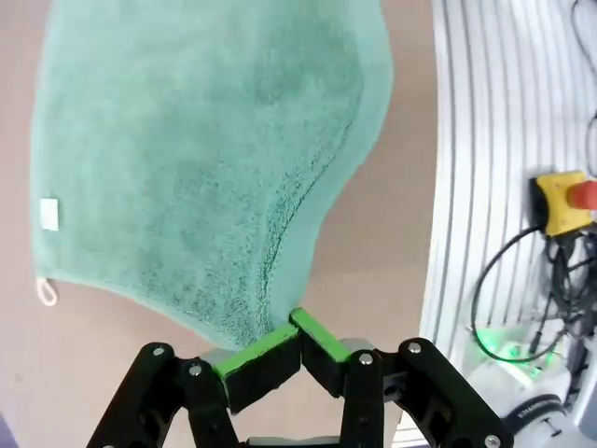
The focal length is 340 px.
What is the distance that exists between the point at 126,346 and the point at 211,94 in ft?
0.838

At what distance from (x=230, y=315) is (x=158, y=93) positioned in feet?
0.625

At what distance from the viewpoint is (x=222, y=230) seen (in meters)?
0.249

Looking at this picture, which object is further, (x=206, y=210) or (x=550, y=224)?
(x=550, y=224)

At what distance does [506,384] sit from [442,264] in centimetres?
20.1

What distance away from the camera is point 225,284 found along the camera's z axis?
261 millimetres

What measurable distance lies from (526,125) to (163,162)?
1.524ft

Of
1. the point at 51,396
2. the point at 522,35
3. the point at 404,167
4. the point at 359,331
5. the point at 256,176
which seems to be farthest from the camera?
the point at 522,35

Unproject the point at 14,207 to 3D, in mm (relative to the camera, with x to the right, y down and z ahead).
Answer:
(-310, -25, 277)

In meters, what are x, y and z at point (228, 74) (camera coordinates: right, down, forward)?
(-0.051, -0.115, 0.227)

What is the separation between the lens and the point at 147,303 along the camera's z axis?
11.45 inches

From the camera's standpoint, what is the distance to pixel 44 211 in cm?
27.7

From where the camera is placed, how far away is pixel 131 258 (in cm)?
28.4

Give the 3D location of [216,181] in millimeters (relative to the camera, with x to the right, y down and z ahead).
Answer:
(-59, -36, 242)

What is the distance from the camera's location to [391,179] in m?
0.269

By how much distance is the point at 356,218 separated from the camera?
0.276 meters

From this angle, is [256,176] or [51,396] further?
[51,396]

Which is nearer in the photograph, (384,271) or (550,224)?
(384,271)

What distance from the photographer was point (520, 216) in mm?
413

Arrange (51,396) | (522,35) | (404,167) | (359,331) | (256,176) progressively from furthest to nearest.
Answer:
1. (522,35)
2. (51,396)
3. (359,331)
4. (404,167)
5. (256,176)

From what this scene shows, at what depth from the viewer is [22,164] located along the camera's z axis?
268 mm

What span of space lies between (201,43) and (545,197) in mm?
447

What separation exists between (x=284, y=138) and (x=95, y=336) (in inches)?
10.98
